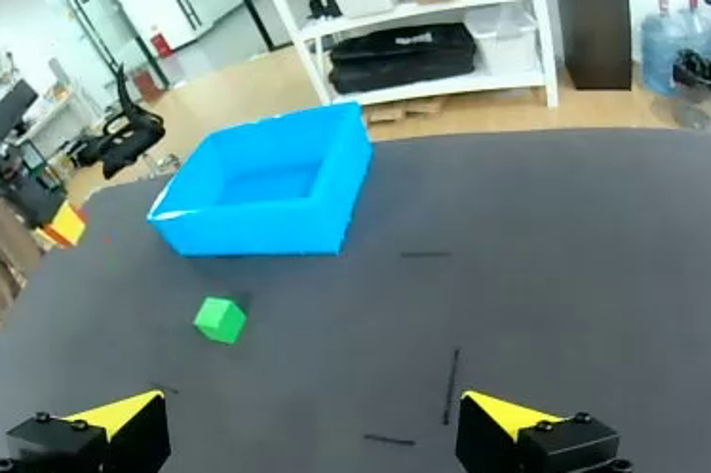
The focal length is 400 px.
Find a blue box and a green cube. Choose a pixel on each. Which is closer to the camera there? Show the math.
Blue box: pixel (267, 185), depth ≈ 51.1 cm
Green cube: pixel (219, 316), depth ≈ 35.2 cm
Compare the depths: 35.2 < 51.1
Closer to the camera: green cube
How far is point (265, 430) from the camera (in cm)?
29.3
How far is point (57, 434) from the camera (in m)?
0.066
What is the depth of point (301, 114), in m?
0.451
